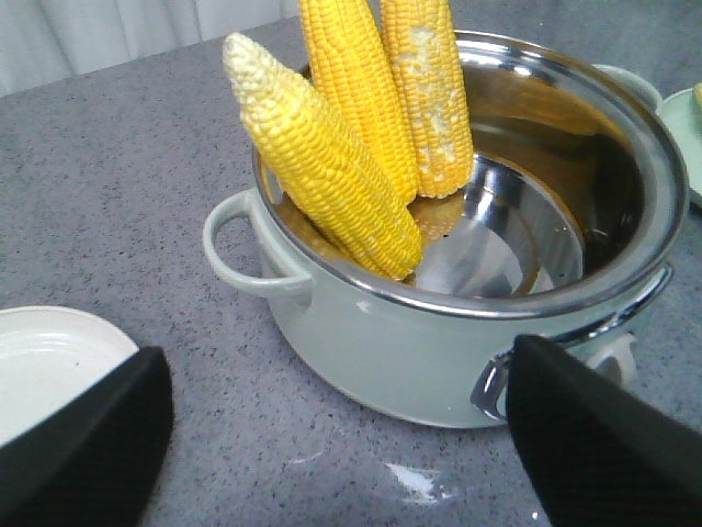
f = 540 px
the point at (416, 384) depth (from camera) - 27.7cm
the point at (567, 320) depth from viewpoint - 24.2cm
camera range to the point at (615, 87) - 33.9cm
closest to lens, the point at (508, 455) or the point at (211, 181) - the point at (508, 455)
the point at (644, 246) camera distance - 26.2cm
the point at (126, 71) range from camera - 60.5cm
